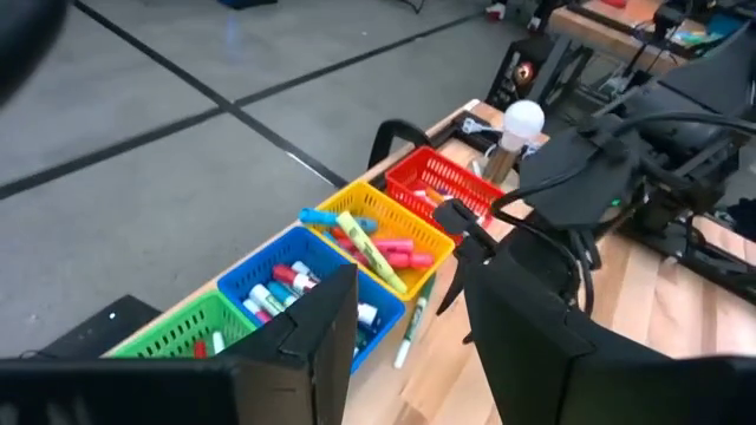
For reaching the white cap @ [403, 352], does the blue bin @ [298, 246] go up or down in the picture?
down
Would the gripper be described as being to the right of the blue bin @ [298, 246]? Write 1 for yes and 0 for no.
1
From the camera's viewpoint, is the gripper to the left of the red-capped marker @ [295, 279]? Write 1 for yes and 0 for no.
0
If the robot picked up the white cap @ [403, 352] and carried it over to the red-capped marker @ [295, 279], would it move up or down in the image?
up
